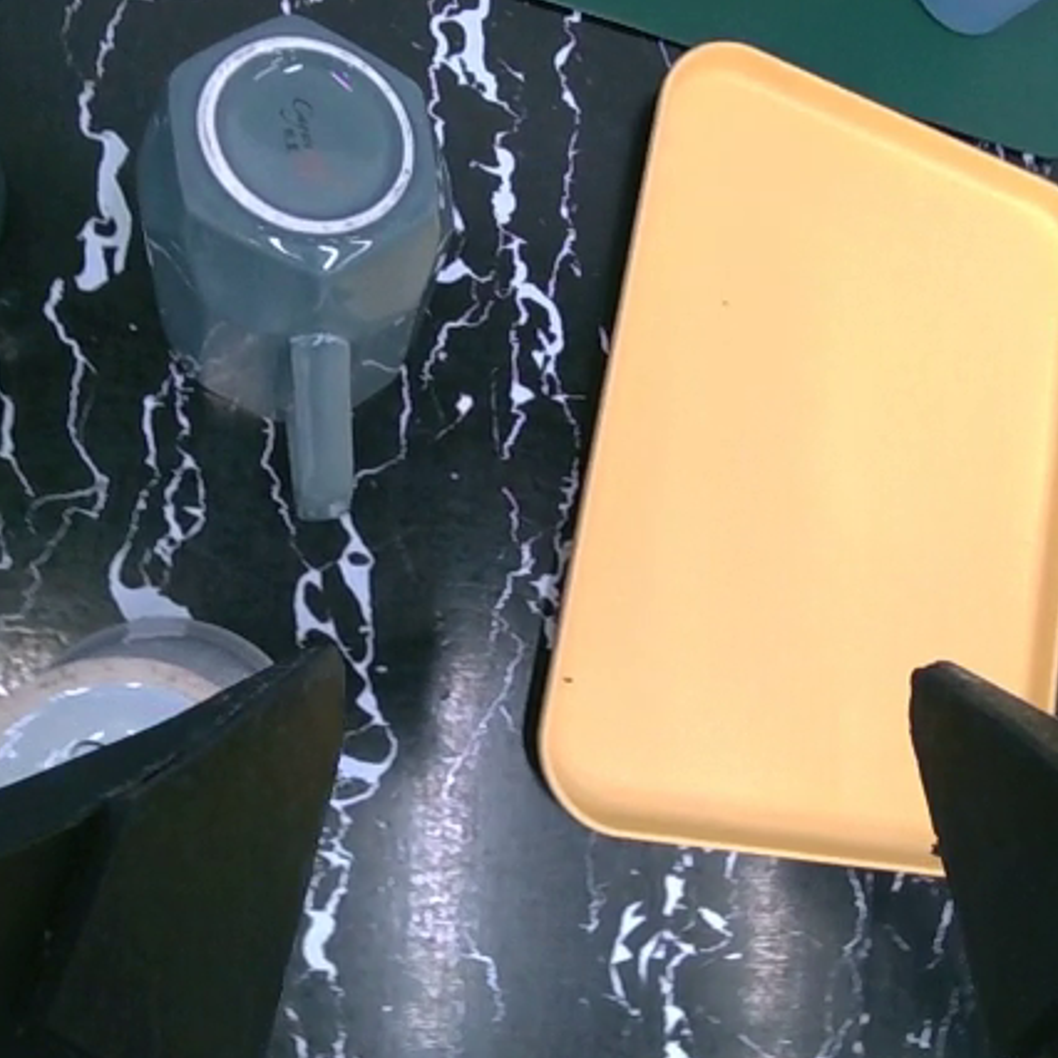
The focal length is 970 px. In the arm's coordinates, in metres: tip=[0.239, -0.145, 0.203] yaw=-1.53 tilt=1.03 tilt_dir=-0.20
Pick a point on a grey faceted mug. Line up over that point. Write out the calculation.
Grey faceted mug: at (296, 207)
Going straight down, the gripper lands at: (427, 673)
Offset right in the picture ≈ -0.052 m
Offset up in the picture ≈ 0.105 m
Picture right, in the arm's axes = (cos(yaw), sin(yaw)) = (cos(-1.53), sin(-1.53)) = (0.041, -0.999)
Picture up, in the arm's axes = (-sin(yaw), cos(yaw)) = (0.999, 0.041)
Move = offset right · picture right + offset up · picture up = -0.052 · (0.041, -0.999) + 0.105 · (0.999, 0.041) = (0.103, 0.056) m
New position = tip + move = (0.239, -0.145) + (0.103, 0.056) = (0.342, -0.089) m
Length of the move = √(0.103² + 0.056²) = 0.117 m
Lined up before moving (within 0.02 m)? 0.117 ≥ 0.02, so no
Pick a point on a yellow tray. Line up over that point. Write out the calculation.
Yellow tray: at (830, 505)
Going straight down, the gripper lands at: (427, 673)
Offset right in the picture ≈ 0.157 m
Offset up in the picture ≈ 0.070 m
Picture right, in the arm's axes = (cos(yaw), sin(yaw)) = (cos(-1.53), sin(-1.53)) = (0.041, -0.999)
Picture up, in the arm's axes = (-sin(yaw), cos(yaw)) = (0.999, 0.041)
Move = offset right · picture right + offset up · picture up = 0.157 · (0.041, -0.999) + 0.070 · (0.999, 0.041) = (0.076, -0.154) m
New position = tip + move = (0.239, -0.145) + (0.076, -0.154) = (0.315, -0.299) m
Length of the move = √(0.076² + (-0.154)²) = 0.172 m
Lined up before moving (within 0.02 m)? 0.172 ≥ 0.02, so no
